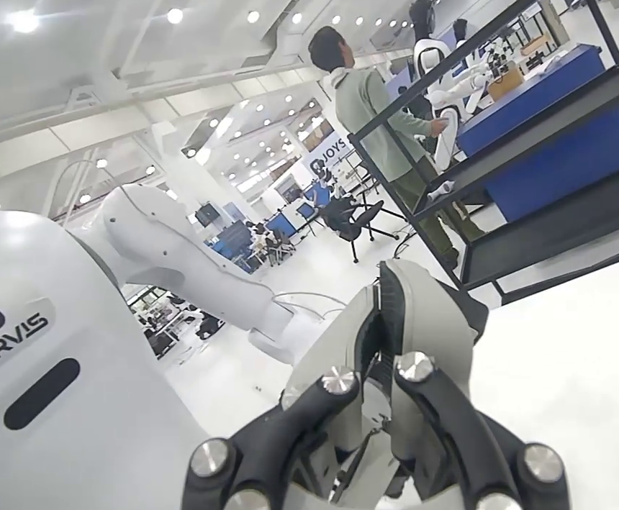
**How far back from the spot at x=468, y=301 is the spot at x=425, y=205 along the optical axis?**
101.2 centimetres

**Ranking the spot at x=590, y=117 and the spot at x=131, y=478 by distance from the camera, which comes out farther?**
the spot at x=590, y=117

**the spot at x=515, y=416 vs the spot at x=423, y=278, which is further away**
the spot at x=515, y=416

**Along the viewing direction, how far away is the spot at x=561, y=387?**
37.8 centimetres

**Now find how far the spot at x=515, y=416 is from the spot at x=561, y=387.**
6.9 centimetres

